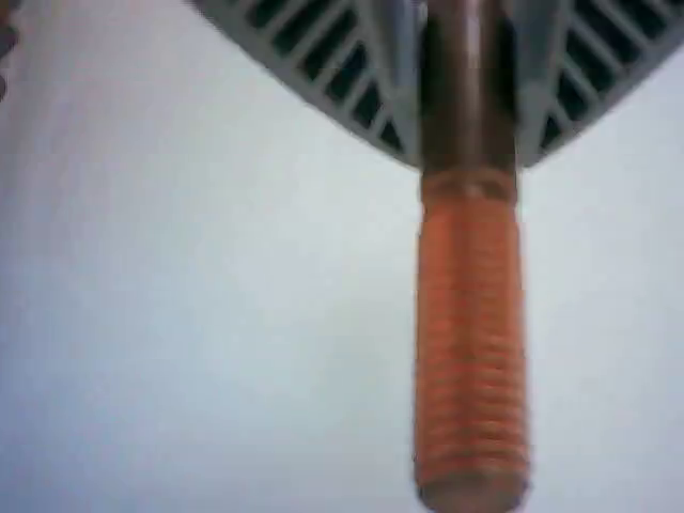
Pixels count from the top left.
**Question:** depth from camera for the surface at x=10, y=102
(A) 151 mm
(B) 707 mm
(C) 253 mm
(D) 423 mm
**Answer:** A

